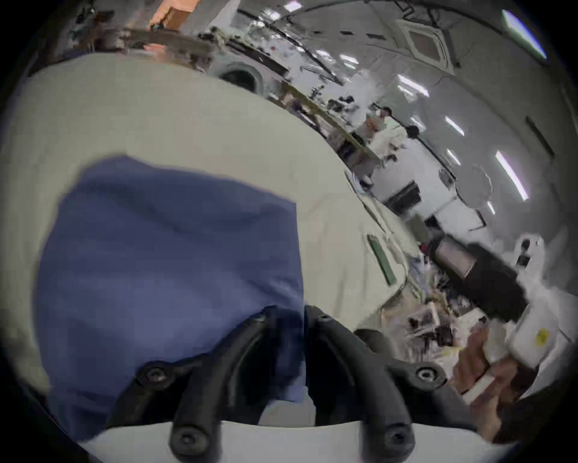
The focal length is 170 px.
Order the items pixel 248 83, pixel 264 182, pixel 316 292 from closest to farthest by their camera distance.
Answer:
pixel 316 292 < pixel 264 182 < pixel 248 83

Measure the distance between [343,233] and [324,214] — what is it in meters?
0.06

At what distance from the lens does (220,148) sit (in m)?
0.24

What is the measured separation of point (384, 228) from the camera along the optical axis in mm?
675

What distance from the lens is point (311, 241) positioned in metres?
0.27

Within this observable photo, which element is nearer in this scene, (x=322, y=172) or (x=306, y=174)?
(x=306, y=174)

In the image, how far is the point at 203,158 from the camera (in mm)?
204

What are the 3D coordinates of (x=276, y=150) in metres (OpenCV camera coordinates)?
(-0.031, -0.198, 0.389)

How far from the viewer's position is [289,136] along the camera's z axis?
55.9cm

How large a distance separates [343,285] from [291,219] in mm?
138

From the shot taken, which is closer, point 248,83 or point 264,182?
point 264,182

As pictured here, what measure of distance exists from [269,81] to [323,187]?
1268 millimetres

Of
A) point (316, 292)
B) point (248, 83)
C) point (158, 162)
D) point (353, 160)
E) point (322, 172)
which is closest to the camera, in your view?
point (158, 162)

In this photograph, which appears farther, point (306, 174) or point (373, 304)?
point (306, 174)

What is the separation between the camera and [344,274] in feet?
0.93

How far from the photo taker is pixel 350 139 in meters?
1.80

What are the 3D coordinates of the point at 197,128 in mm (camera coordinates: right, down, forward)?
(-156, -176, 231)

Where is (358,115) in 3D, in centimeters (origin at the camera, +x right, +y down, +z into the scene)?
(275.4, -462.6, 544.3)

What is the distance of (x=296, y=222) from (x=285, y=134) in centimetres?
43.1

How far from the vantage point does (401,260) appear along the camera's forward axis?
56.6 cm

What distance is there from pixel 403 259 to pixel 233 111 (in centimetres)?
77.7

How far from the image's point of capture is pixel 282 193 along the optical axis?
288 millimetres

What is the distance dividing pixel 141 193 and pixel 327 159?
775mm
